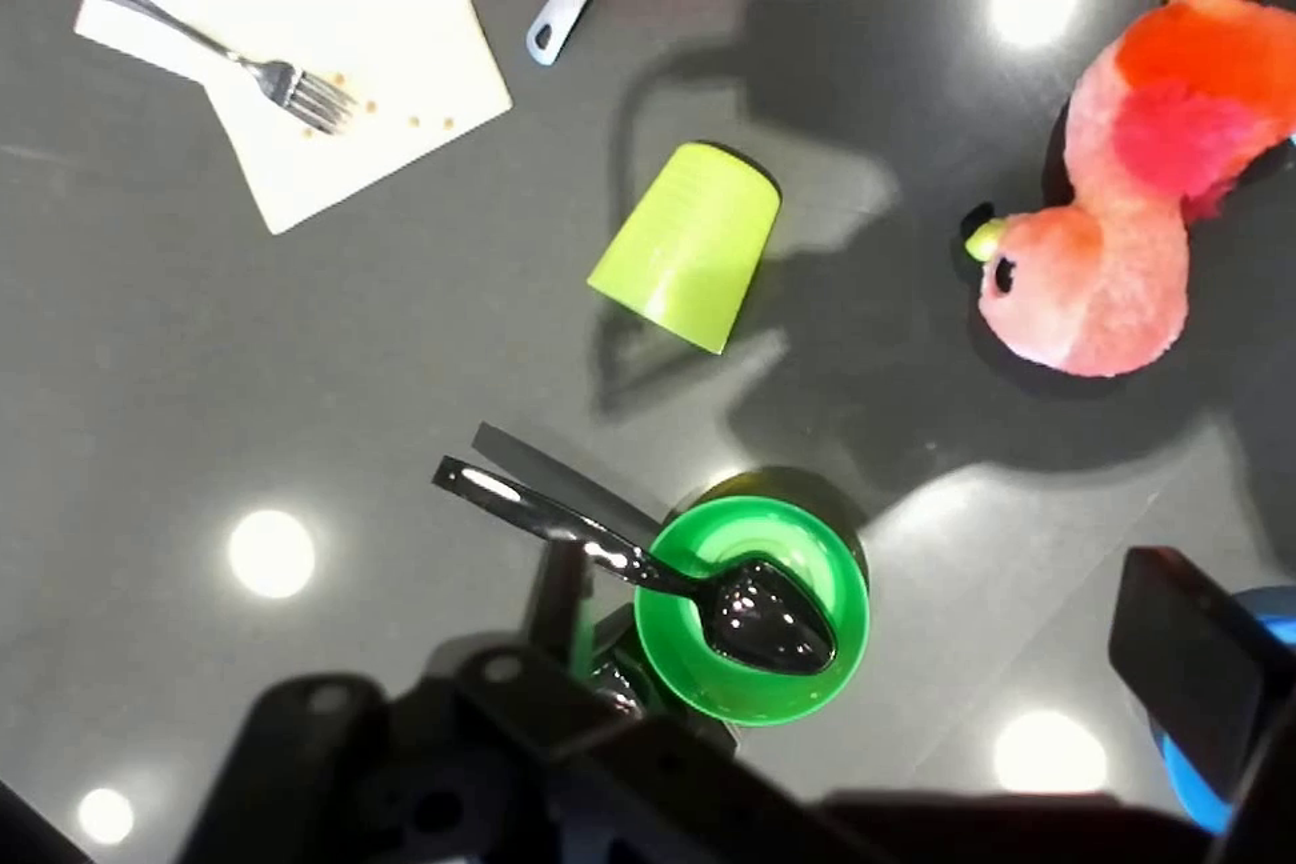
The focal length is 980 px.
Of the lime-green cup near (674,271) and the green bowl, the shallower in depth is the lime-green cup.
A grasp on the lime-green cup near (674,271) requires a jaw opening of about 67mm.
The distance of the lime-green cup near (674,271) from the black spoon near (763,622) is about 191mm.
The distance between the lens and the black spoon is 521mm.
